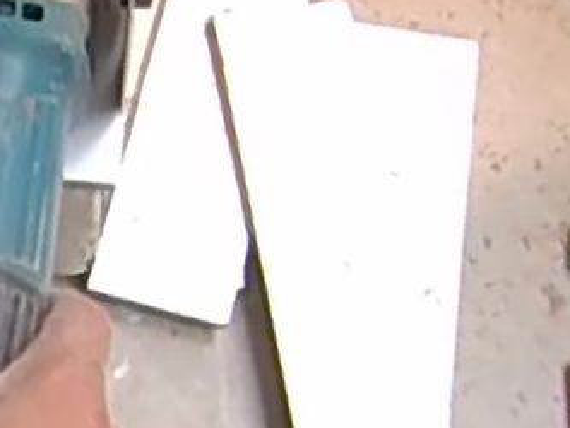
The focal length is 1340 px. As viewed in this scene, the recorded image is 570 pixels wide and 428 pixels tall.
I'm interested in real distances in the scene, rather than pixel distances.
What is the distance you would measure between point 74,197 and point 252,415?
0.124 meters

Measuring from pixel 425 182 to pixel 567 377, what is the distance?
95 millimetres

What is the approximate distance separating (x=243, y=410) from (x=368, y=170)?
11.2 centimetres

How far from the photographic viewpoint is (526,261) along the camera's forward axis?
563mm

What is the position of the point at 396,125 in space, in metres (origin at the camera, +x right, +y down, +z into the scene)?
(0.046, -0.037, 0.572)

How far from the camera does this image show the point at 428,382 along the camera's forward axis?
0.533 metres

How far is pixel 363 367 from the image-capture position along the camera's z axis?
1.734ft

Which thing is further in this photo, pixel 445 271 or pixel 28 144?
pixel 445 271

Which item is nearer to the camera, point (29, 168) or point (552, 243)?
point (29, 168)

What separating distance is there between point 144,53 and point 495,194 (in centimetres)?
15.8

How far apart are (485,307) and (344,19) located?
135 mm

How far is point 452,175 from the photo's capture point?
0.572 metres

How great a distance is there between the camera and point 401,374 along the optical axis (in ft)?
1.741

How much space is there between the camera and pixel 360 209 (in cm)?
55.3

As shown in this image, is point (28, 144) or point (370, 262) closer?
point (28, 144)

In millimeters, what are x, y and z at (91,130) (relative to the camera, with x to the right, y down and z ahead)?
(-65, -28, 448)

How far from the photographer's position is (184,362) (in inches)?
20.92

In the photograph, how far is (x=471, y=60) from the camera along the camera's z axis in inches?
23.34

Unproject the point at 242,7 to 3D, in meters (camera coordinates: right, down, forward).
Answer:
(-0.018, -0.088, 0.573)

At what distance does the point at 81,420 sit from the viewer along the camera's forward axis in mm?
331

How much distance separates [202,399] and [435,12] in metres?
0.203
